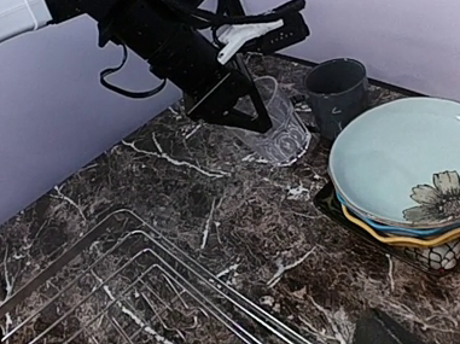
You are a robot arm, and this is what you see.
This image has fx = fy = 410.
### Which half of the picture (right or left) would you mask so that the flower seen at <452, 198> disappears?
right

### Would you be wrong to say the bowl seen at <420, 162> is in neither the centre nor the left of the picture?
no

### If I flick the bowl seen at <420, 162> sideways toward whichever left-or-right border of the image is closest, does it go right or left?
right

